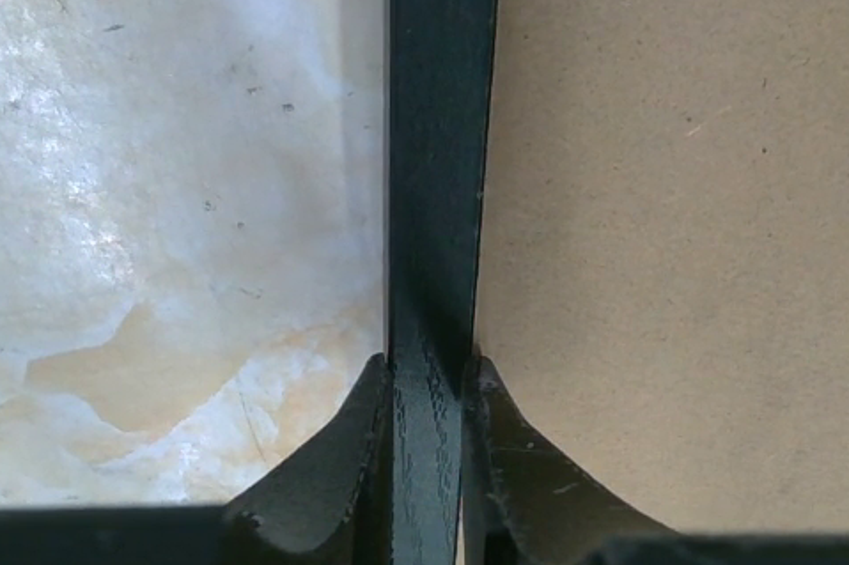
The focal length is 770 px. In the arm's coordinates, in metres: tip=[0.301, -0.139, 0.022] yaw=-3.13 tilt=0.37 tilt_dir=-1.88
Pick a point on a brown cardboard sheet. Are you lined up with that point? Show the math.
Brown cardboard sheet: pixel (825, 309)
Spot straight below the gripper: (432, 377)
Offset right in the picture ≈ 0.080 m
Offset up in the picture ≈ 0.008 m
Picture right, in the arm's axes = (cos(yaw), sin(yaw)) = (cos(-3.13), sin(-3.13)) = (-1.000, -0.012)
Picture up, in the arm's axes = (-sin(yaw), cos(yaw)) = (0.012, -1.000)
Move = offset right × picture right + offset up × picture up = 0.080 × (-1.000, -0.012) + 0.008 × (0.012, -1.000) = (-0.080, -0.009) m
New position = tip + move = (0.301, -0.139) + (-0.080, -0.009) = (0.221, -0.148) m
Length of the move = √((-0.080)² + (-0.009)²) = 0.081 m
Lined up (within 0.02 m)? 0.081 ≥ 0.02, so no
